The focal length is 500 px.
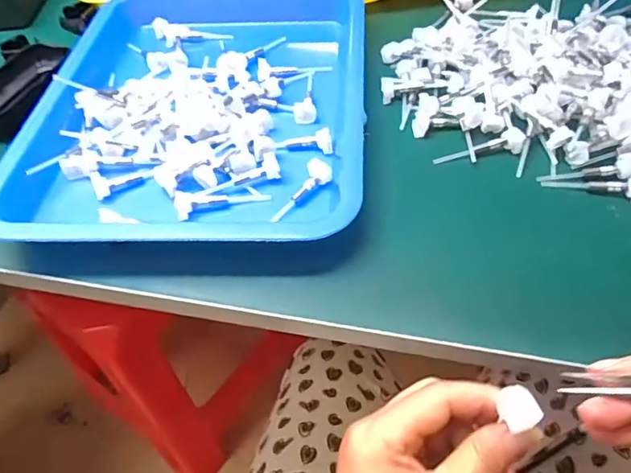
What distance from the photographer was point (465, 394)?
9.38 inches

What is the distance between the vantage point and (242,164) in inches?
14.89

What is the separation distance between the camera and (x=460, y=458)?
0.231 m

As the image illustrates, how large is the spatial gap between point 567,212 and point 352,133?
0.163m

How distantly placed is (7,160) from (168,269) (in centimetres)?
13.9

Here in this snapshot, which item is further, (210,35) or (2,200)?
(210,35)

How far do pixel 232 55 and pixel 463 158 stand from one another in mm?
233

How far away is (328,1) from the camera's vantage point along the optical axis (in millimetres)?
501

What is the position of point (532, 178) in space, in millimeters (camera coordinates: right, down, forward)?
(159, -42, 362)

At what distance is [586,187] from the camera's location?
1.140ft

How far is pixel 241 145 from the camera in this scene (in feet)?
1.271

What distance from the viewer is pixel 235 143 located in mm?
390

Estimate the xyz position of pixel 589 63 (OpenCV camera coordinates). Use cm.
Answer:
(21.3, -13.4, 38.1)

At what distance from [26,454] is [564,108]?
51.71 inches

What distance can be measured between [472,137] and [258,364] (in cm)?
63.2

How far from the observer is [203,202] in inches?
14.22

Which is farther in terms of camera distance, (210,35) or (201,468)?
(201,468)

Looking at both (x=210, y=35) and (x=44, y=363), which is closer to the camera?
(x=210, y=35)

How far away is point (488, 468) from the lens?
22.8 cm

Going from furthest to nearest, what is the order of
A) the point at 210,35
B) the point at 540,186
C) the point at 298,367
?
the point at 298,367 > the point at 210,35 > the point at 540,186

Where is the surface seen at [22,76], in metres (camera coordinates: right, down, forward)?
(-0.274, -0.150, 0.477)

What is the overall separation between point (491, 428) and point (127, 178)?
30.4 cm

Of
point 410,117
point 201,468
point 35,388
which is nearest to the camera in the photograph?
point 410,117
